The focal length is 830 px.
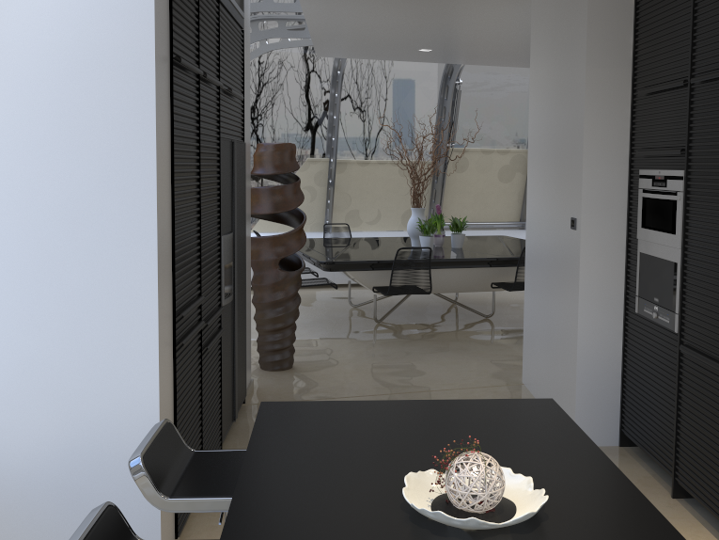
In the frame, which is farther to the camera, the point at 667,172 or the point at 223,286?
the point at 223,286

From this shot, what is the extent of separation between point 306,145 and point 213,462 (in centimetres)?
889

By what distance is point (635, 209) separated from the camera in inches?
185

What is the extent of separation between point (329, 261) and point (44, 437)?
15.3ft

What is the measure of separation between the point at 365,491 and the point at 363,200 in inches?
382

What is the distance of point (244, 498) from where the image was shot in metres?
2.05

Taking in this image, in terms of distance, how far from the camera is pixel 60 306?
3.27m

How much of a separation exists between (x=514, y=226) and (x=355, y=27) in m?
5.59

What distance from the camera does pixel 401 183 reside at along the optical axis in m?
11.7

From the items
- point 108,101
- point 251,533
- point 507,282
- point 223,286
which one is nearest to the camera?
point 251,533

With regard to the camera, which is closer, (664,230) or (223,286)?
(664,230)

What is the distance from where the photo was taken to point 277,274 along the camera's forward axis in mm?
6610

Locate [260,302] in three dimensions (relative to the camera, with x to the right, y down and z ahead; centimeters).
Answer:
(-78, 25, 667)

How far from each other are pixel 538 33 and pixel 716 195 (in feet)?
8.55

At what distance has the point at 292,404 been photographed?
2835 millimetres

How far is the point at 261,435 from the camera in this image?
2.51m

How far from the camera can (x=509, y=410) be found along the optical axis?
2.75 m

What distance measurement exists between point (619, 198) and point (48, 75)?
124 inches

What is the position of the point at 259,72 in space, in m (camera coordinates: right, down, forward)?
(-1.27, -2.52, 10.65)

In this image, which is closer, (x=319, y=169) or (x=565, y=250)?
(x=565, y=250)

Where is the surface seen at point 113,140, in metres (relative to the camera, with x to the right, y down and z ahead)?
(-0.93, -0.49, 3.19)

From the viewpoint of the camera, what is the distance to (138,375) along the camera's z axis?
10.8 ft

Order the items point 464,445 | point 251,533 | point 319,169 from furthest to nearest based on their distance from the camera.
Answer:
point 319,169 → point 464,445 → point 251,533
